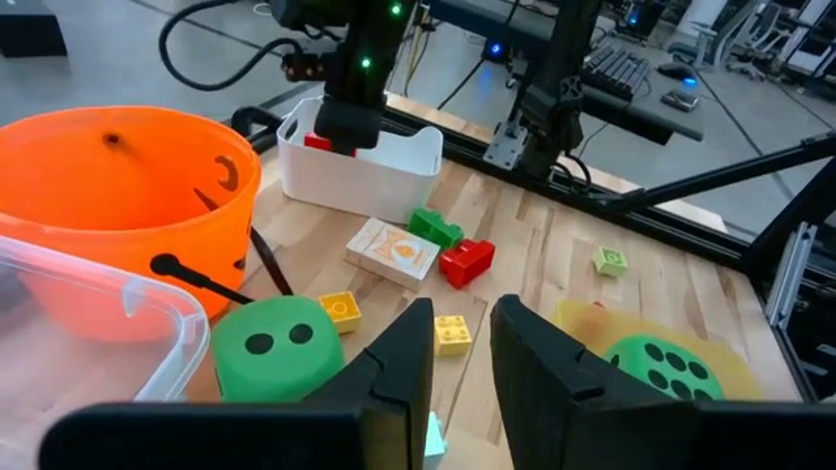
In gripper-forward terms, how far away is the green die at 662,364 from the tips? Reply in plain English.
Around 0.192 meters to go.
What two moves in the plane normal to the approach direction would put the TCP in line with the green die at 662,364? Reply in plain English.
0.186 meters right and 0.158 meters down to line up with the green die at 662,364.
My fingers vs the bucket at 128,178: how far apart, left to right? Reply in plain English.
Probably 0.276 meters left.
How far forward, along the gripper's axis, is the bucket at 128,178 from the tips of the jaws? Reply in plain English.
0.278 meters.
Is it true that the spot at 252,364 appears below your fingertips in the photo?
Yes.
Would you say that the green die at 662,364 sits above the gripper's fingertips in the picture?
No.
